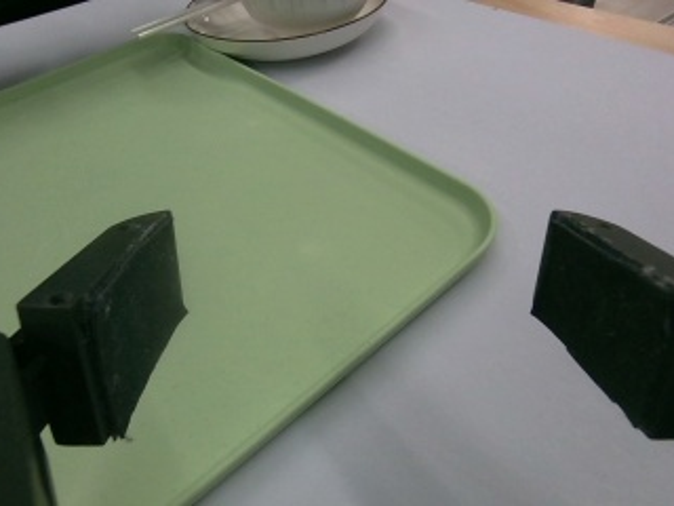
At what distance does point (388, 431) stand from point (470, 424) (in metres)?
0.030

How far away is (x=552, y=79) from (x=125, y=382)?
34.6 centimetres

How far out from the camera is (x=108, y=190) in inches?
11.05

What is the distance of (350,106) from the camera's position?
32.7 cm

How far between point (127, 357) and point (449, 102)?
11.49 inches

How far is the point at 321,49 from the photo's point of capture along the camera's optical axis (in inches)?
14.27

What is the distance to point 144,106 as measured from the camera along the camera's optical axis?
0.350m

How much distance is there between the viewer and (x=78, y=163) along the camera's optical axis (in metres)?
0.304

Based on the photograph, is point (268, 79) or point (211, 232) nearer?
point (211, 232)

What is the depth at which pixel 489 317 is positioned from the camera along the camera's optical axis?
0.195 metres

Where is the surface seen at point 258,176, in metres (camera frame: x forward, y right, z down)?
(0.276, -0.048, -0.046)

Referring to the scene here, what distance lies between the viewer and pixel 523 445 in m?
0.157

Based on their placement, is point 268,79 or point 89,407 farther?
point 268,79

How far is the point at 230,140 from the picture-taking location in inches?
12.04

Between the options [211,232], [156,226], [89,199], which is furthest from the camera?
[89,199]

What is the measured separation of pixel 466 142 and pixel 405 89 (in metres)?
0.078

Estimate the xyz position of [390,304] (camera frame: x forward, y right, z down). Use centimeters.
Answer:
(20.3, 2.4, 2.3)

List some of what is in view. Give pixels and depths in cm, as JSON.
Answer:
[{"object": "plate", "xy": [310, 43], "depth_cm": 35.2}, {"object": "green tray", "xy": [205, 138], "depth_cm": 31.0}]
